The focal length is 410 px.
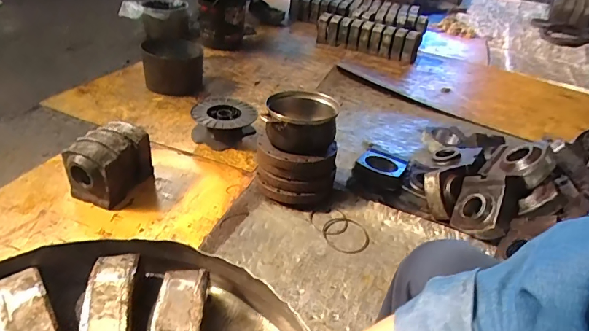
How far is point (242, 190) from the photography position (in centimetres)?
138.2

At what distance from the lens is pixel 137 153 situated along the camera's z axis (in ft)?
4.421

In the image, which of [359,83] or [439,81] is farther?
[439,81]

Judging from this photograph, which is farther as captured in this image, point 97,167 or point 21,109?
point 21,109

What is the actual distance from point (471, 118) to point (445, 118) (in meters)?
0.200

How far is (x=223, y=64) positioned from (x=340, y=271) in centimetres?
153.7

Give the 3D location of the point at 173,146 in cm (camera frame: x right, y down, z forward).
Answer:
(-47.5, -7.6, 160.1)

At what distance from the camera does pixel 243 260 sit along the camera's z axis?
3.700ft

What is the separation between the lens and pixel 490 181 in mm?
1276

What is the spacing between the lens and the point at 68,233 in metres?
1.202

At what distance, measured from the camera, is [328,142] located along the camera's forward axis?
1308 millimetres

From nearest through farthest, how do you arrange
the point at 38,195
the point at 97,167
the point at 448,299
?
the point at 448,299
the point at 97,167
the point at 38,195

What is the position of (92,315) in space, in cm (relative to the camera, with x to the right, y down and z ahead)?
(-25.7, 19.1, 52.1)

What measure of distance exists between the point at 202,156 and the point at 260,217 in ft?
1.424

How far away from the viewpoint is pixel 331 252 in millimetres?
1186

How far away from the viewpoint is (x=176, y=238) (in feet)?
4.015

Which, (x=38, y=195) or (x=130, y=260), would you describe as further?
(x=38, y=195)

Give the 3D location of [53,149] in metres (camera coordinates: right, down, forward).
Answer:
(-0.910, -0.062, 1.545)

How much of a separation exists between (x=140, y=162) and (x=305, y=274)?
2.238 ft

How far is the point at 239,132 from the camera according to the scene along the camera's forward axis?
161.8 centimetres

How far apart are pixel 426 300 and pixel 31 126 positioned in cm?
183.0

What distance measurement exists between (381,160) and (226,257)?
2.272ft

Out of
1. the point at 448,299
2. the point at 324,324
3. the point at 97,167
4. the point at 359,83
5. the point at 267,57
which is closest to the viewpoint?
the point at 448,299
